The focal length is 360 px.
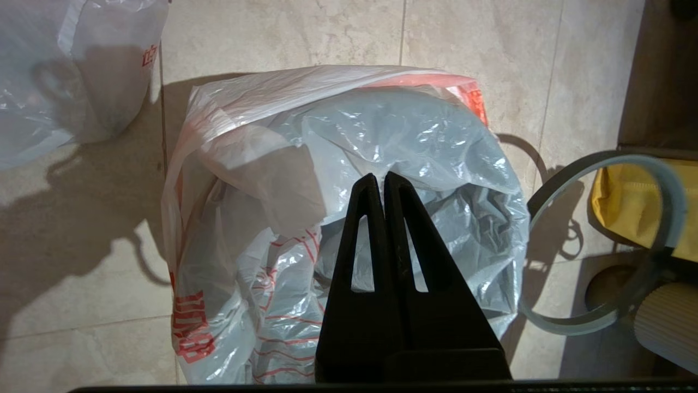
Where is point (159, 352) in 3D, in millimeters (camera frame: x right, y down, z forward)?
(-248, 199, 464)

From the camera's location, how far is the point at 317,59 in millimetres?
456

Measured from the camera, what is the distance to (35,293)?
1.310ft

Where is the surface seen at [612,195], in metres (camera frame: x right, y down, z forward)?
(0.511, -0.012, 0.678)

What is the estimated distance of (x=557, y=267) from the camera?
2.339ft

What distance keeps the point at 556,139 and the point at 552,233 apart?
0.184 metres

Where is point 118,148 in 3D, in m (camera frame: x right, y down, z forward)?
(-0.259, -0.060, 0.398)

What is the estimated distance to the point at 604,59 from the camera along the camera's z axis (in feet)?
2.094

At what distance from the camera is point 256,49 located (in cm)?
42.8

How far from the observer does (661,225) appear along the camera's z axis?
0.600m

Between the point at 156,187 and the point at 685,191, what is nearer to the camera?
the point at 156,187

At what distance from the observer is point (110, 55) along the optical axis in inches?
12.98

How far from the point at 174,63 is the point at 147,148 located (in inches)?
3.99

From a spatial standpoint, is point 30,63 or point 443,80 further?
point 30,63

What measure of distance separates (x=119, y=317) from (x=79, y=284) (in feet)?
0.202

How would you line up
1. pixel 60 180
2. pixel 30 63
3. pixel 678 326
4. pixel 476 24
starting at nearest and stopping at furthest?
pixel 30 63 → pixel 60 180 → pixel 476 24 → pixel 678 326

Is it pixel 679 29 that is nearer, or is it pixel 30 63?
pixel 30 63

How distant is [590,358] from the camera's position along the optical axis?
0.877 metres

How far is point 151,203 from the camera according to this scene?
423 millimetres

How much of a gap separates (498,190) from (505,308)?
0.309 feet

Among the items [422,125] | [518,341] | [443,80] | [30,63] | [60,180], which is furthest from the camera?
[518,341]

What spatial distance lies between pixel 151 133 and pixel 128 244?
13.6 cm

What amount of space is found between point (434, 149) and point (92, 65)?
321 millimetres
